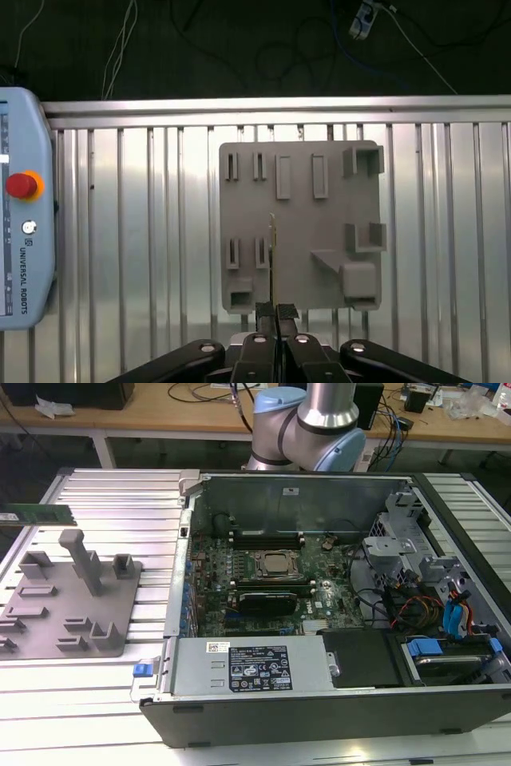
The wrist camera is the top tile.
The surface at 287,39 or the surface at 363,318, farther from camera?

the surface at 287,39

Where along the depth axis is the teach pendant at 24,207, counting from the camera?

380 millimetres

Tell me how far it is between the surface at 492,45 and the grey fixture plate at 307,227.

1415 millimetres

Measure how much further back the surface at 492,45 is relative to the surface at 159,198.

862 millimetres

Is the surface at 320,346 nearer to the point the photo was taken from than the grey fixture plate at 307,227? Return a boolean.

true

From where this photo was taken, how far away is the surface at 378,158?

379 millimetres

